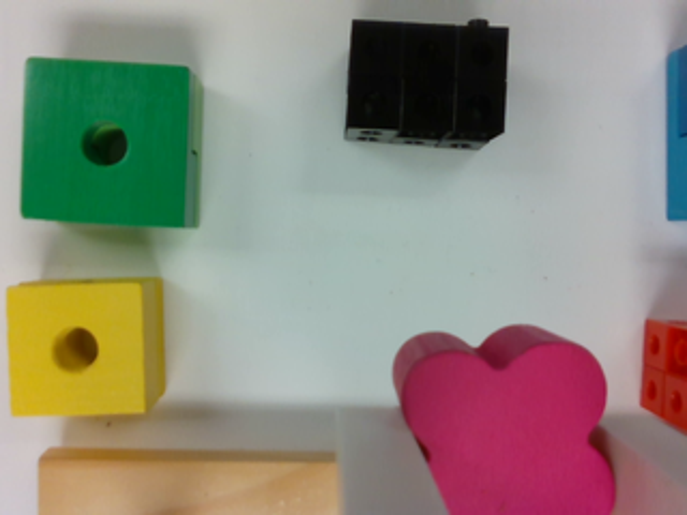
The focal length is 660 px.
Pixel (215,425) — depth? 0.280 metres
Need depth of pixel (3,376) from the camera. 0.276 metres
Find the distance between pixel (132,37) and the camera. 0.271 metres
